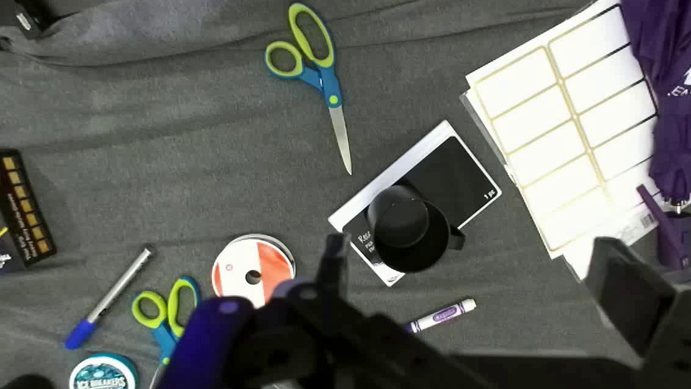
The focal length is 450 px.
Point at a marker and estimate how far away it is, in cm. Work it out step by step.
Location: (80, 334)
Opposite edges: (67, 349), (151, 248)
Size in the image = sqrt((151 - 67)**2 + (349 - 248)**2) = 131 px
True size ~ 16.8 cm
Distance = focal length * true size / size in the image = 450 * 16.8 / 131 = 57.7 cm
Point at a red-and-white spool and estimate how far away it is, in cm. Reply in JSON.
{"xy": [256, 256], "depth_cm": 55.8}
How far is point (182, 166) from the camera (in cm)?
54.7
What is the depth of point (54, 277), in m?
0.559
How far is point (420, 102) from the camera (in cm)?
56.3
